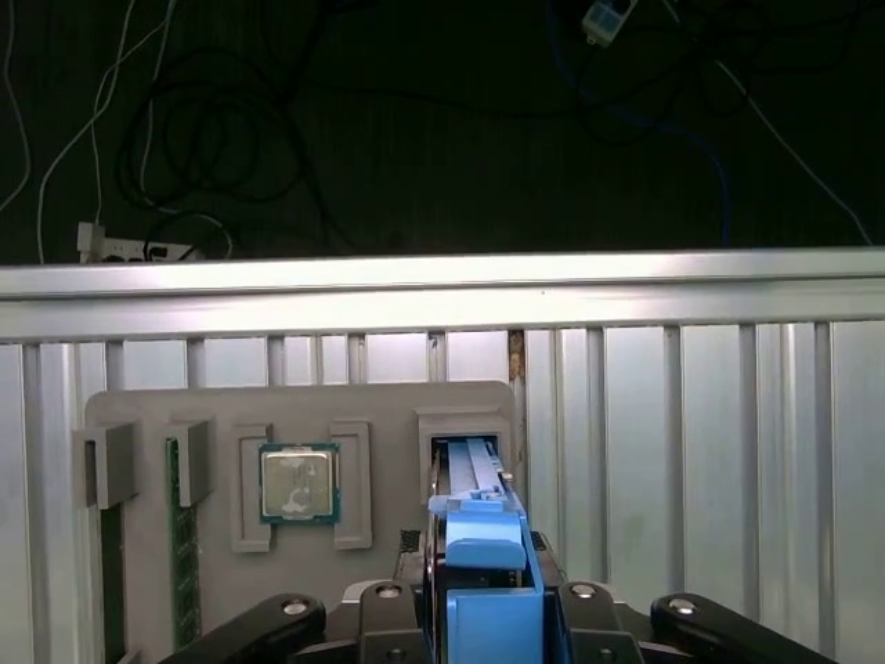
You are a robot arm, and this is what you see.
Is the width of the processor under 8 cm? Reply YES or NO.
YES
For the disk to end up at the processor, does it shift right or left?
left
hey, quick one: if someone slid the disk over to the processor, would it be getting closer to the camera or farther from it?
farther
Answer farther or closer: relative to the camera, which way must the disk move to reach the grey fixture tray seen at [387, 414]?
farther
